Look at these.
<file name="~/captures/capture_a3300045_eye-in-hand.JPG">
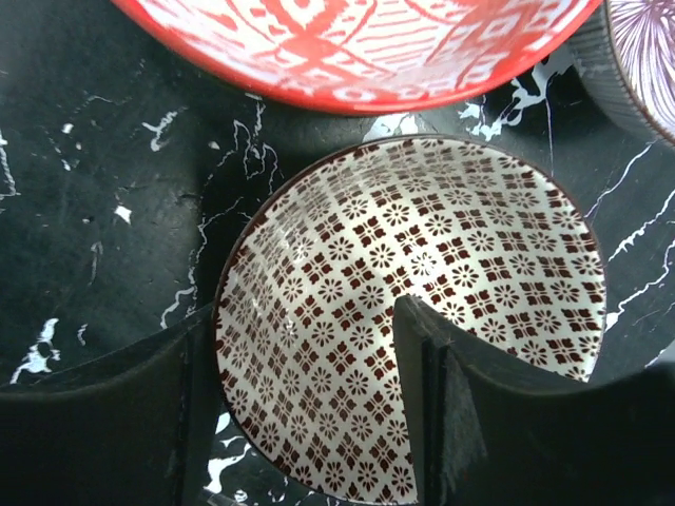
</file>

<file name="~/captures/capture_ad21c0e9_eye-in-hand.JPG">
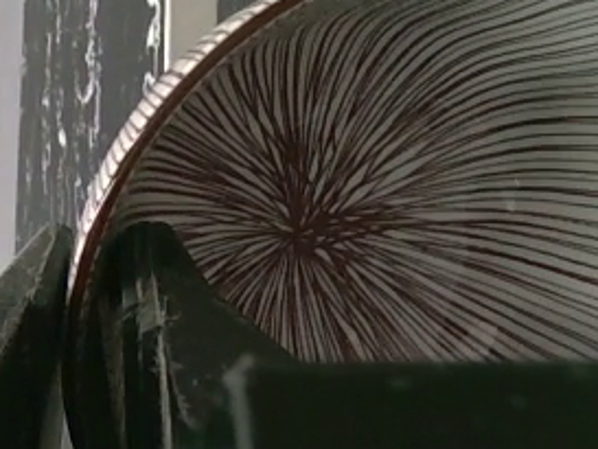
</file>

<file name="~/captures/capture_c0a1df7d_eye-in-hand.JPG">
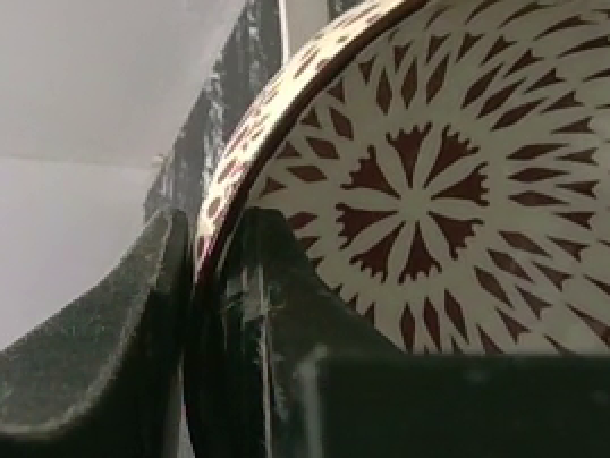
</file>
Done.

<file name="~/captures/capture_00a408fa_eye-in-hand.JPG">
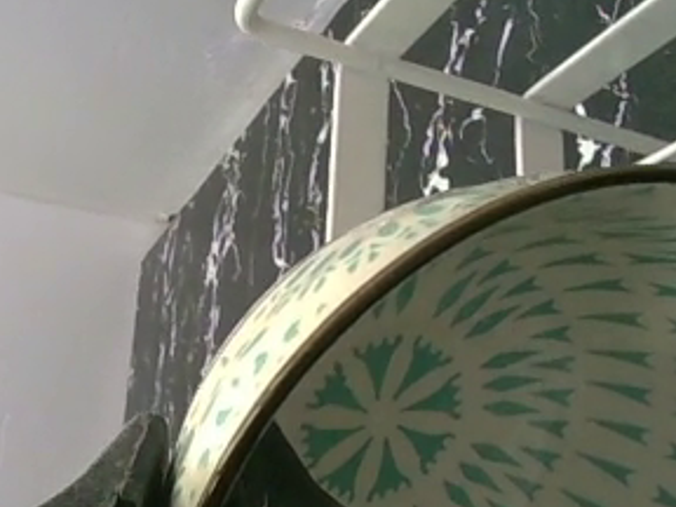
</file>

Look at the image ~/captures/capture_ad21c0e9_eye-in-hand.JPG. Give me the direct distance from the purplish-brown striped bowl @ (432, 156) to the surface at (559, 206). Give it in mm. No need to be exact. 27
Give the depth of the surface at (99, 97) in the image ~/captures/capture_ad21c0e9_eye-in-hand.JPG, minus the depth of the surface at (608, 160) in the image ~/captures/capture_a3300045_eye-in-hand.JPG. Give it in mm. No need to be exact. 456
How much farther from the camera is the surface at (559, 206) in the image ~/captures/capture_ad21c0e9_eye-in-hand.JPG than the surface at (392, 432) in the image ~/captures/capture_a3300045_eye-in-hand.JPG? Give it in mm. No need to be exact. 29
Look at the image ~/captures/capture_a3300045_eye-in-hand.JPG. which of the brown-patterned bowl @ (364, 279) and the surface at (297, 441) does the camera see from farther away brown-patterned bowl @ (364, 279)
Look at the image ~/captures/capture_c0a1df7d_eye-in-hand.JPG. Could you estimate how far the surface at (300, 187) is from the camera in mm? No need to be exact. 166
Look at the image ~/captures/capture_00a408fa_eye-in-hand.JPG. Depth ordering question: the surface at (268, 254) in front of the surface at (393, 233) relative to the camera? no
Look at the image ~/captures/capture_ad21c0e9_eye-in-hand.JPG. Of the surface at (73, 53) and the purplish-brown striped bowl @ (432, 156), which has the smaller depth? purplish-brown striped bowl @ (432, 156)
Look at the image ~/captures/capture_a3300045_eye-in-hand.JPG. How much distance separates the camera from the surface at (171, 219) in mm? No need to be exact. 158
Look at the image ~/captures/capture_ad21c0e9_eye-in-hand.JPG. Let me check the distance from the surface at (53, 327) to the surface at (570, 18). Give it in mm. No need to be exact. 101
